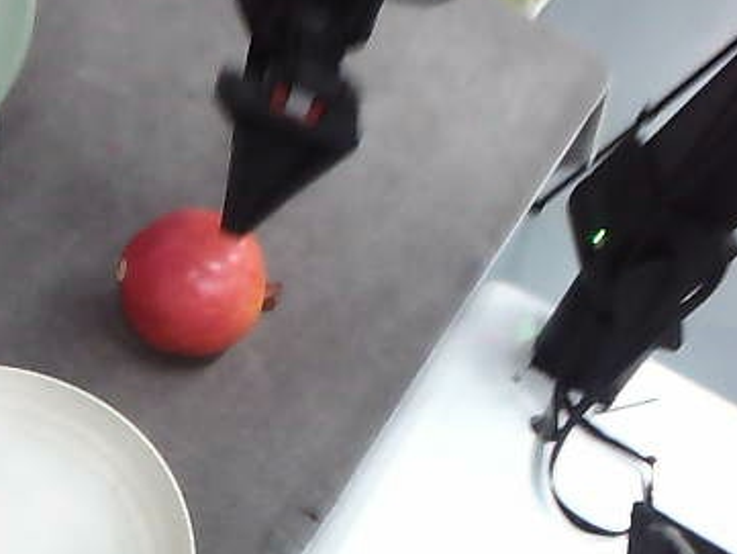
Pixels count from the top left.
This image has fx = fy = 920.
What depth would a depth sensor at the camera report for the spot at <689, 142>?
A) 46.9 cm B) 24.7 cm C) 89.0 cm
A)
What's the camera's distance to the spot at <405, 542>?
A) 48.3 cm B) 21.3 cm C) 32.1 cm
A)
The spot at <556, 52> nearer to the lens than the spot at <374, 344>?
A) No B) Yes
A)
